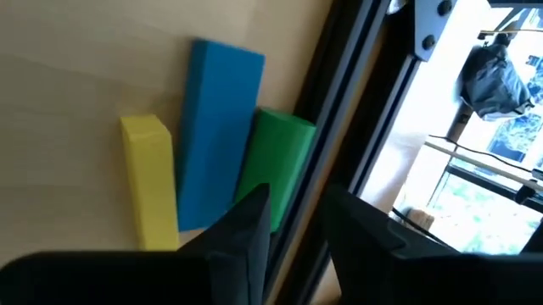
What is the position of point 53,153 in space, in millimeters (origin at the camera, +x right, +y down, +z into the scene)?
(-84, 1, 106)

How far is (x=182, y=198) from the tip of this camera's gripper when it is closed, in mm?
53

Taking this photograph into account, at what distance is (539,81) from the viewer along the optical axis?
207.3 cm

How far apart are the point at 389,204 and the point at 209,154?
21.2 centimetres

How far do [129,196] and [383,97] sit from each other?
0.531 feet

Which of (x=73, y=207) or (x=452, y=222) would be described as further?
(x=452, y=222)

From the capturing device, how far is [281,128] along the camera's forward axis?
0.435ft

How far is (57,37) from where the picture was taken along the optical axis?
93 millimetres

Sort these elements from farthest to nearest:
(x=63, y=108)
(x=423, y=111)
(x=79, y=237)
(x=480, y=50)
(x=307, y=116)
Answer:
(x=480, y=50) > (x=423, y=111) > (x=307, y=116) > (x=79, y=237) > (x=63, y=108)

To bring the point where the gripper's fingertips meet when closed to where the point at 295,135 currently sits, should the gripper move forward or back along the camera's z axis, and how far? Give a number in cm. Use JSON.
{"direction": "forward", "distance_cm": 2.5}

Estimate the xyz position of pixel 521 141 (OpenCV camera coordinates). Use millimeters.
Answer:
(2128, -80, 2297)

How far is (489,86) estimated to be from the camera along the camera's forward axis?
81.46 inches

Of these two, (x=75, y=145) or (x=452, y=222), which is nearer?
(x=75, y=145)

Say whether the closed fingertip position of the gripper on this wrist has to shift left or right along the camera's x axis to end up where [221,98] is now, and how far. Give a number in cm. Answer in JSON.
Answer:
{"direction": "left", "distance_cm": 3.2}

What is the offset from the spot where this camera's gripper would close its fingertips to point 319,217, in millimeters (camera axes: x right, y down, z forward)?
(26, 31, 95)

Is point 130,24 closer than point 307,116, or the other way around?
point 130,24

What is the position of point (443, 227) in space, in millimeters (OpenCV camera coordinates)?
(1681, 747, 2636)

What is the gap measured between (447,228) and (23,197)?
3174 millimetres

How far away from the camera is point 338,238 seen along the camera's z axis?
3.66 inches

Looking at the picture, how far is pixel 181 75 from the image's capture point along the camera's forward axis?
4.74 inches

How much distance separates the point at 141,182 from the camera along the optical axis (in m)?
0.105

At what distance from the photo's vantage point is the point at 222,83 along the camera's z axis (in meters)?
0.117

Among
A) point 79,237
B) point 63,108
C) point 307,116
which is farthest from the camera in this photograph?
point 307,116

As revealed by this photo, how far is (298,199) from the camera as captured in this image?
0.175 m

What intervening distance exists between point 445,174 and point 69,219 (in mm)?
3136

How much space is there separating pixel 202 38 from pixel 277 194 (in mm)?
82

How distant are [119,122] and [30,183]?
0.040 meters
